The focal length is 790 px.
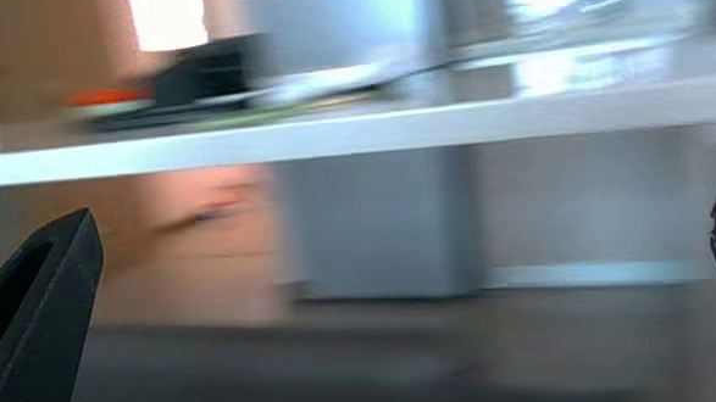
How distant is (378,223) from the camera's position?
8.563 ft

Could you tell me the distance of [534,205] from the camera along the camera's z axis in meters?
2.519

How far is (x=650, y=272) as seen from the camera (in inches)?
96.68

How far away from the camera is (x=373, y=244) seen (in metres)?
2.637
